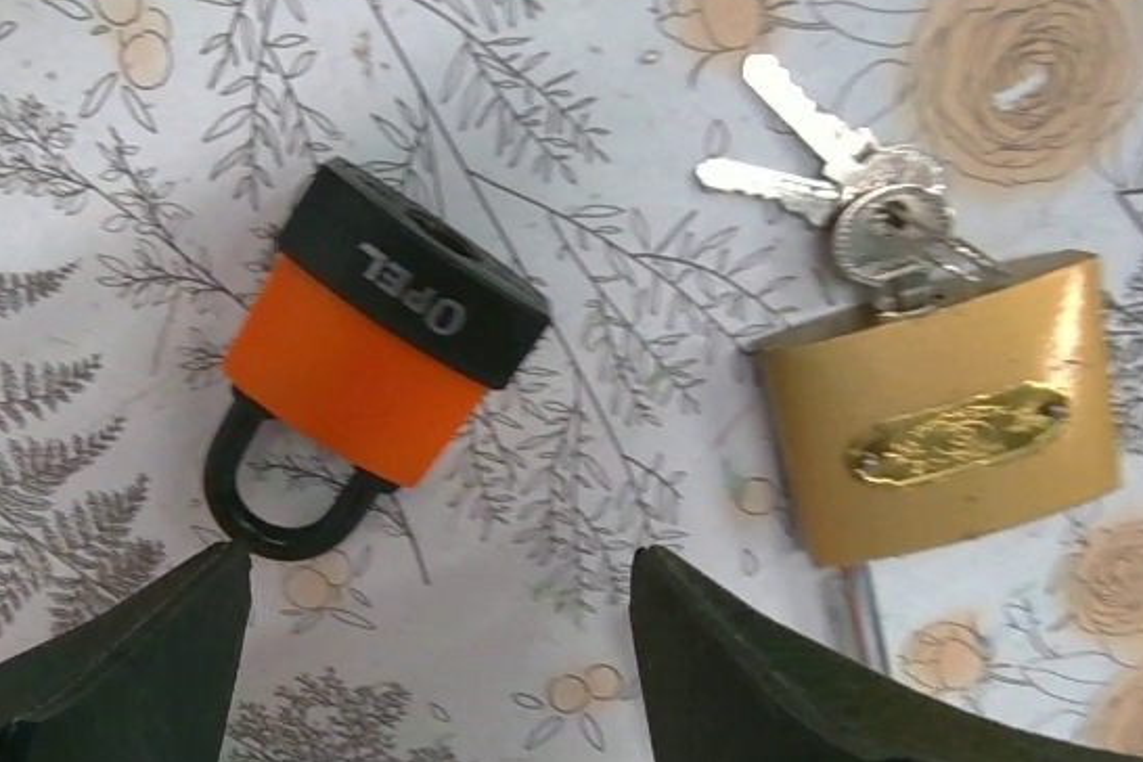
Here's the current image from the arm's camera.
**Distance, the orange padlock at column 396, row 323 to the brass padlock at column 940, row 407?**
approx. 3.8 in

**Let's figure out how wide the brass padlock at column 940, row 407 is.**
approx. 2.2 in

